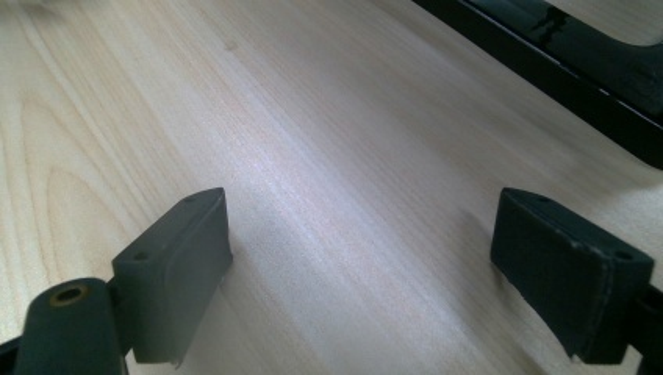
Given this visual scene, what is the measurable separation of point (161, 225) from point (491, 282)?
3.48 inches

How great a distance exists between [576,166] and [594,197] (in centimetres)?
1.2

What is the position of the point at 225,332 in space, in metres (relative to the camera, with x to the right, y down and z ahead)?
(-0.029, 0.040, 0.093)

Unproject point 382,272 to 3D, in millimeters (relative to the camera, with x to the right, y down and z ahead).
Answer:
(15, 25, 100)

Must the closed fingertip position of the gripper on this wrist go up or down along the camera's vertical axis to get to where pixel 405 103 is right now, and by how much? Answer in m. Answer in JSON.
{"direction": "up", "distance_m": 0.038}

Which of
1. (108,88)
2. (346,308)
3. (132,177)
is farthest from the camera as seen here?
(108,88)

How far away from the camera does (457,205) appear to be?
11.0 centimetres

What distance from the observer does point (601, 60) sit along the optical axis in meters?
0.122

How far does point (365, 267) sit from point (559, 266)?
50 mm

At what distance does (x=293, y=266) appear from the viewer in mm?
101

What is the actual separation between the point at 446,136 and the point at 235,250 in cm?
8.3

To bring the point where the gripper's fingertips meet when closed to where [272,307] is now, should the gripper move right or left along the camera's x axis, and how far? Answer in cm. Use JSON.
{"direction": "left", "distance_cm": 2.5}

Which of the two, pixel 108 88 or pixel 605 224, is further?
pixel 108 88

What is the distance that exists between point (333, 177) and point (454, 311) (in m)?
0.055

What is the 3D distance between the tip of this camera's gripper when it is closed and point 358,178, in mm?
10

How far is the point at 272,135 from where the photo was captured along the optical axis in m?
0.125

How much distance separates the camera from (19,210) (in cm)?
11.1

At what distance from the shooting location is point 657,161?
112 millimetres

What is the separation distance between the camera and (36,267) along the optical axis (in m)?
0.102

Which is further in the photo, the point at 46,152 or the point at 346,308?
the point at 46,152

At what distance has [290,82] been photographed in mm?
137

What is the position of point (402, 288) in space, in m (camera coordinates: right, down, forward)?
(0.021, 0.029, 0.098)

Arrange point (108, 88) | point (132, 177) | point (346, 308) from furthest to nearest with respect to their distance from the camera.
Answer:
point (108, 88) → point (132, 177) → point (346, 308)

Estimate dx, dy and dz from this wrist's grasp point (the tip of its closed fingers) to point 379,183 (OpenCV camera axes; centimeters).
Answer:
(0.7, -0.8, 0.2)

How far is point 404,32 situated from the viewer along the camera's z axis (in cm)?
15.0

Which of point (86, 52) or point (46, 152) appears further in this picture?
point (86, 52)

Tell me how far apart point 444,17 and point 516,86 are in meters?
0.046
